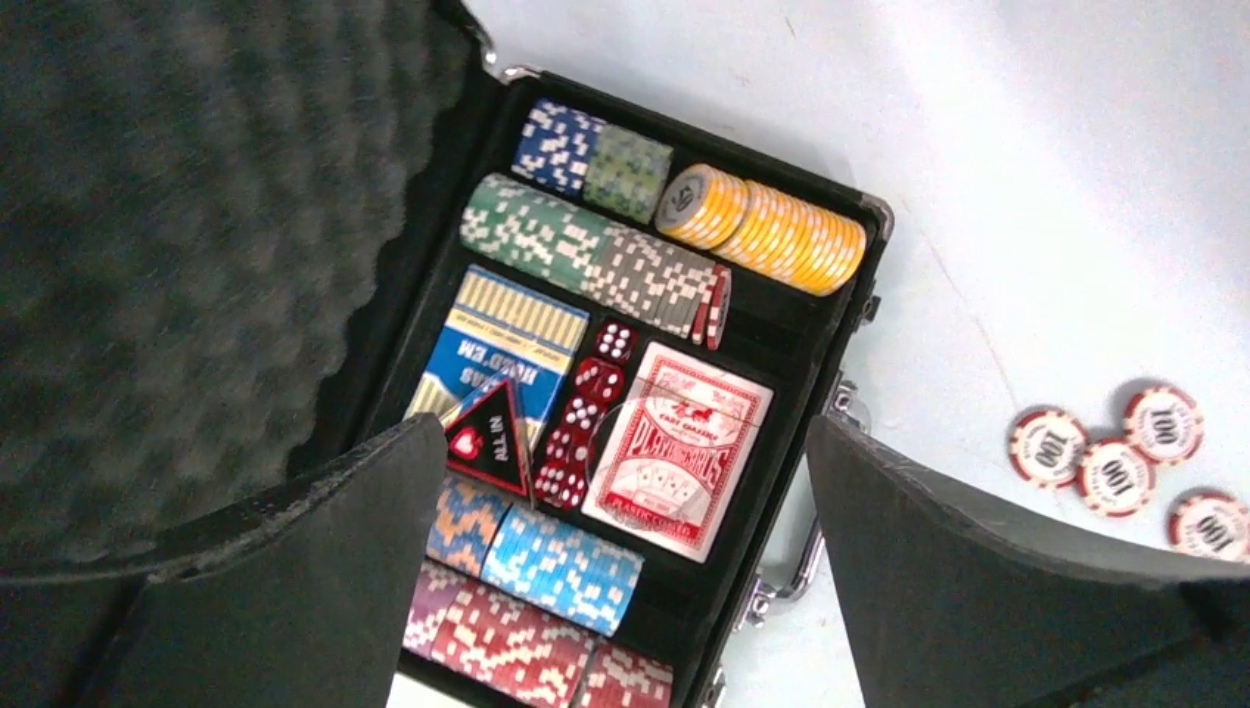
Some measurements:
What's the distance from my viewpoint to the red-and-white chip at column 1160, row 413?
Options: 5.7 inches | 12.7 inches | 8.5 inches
12.7 inches
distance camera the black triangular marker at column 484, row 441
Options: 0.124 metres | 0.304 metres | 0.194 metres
0.304 metres
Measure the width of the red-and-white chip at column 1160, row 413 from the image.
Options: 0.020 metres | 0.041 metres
0.041 metres
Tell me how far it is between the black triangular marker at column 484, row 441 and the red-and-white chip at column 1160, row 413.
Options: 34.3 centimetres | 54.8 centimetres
34.3 centimetres
